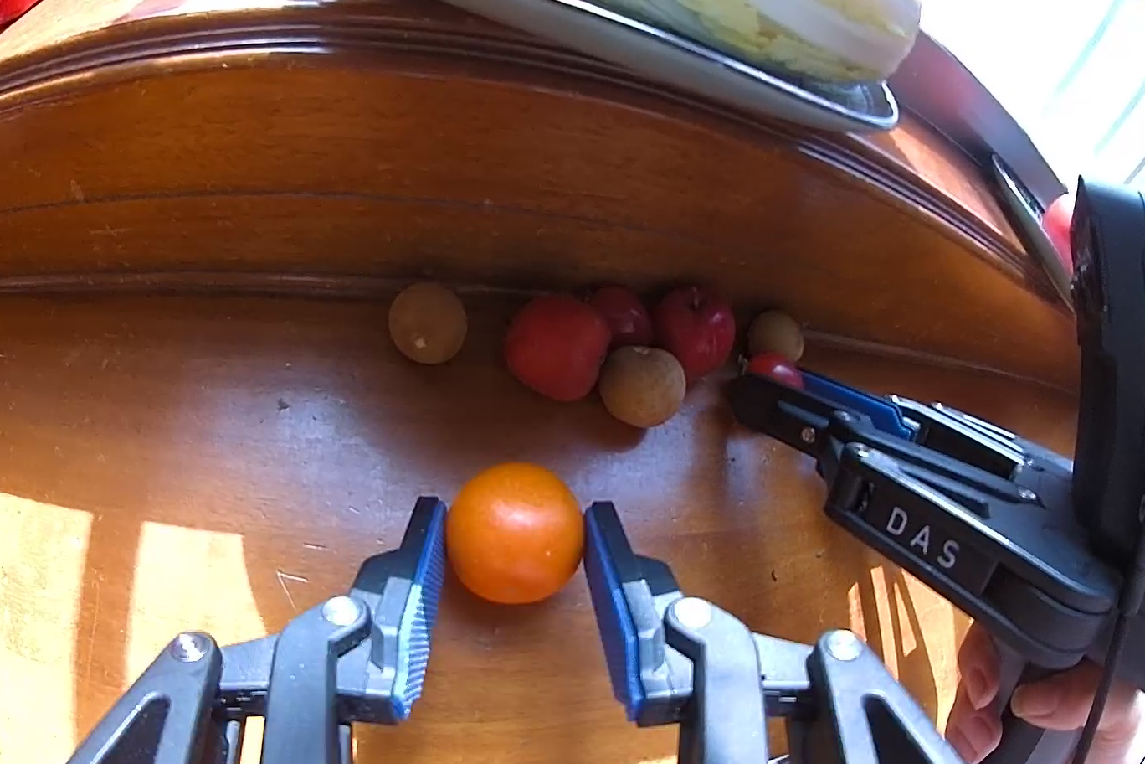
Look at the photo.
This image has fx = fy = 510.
[request] For a two-finger grasp, how wide is the reddish fruit at (557, 341)? [cm]
[reply] 2.9 cm
[request] Estimate the distance from the camera to the reddish fruit at (557, 341). [cm]
[reply] 14.7 cm
